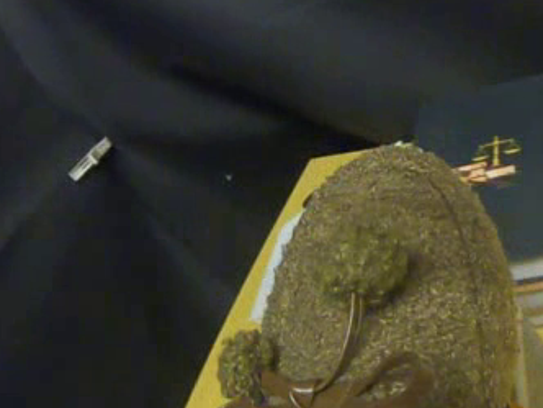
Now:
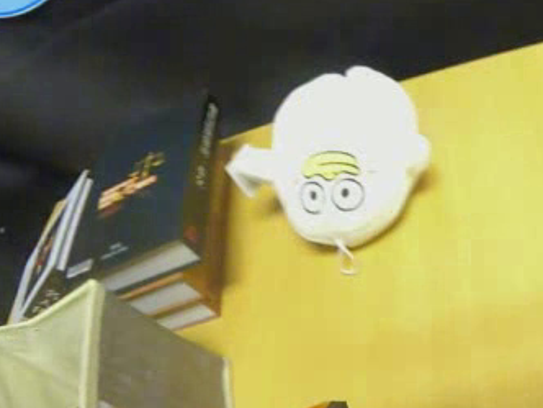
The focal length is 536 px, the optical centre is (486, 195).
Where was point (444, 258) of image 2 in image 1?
out of view
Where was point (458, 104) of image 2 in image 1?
out of view
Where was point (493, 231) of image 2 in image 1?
out of view
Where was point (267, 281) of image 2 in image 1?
out of view
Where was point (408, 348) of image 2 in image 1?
out of view
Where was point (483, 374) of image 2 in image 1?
out of view
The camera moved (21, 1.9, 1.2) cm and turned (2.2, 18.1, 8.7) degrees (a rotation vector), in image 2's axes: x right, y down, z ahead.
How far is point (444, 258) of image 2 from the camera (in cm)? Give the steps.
Same point in image 1: out of view, so can't triangulate
Depth ≈ 48.3 cm
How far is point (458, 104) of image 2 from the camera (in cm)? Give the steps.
Same point in image 1: out of view, so can't triangulate
Depth ≈ 66.3 cm
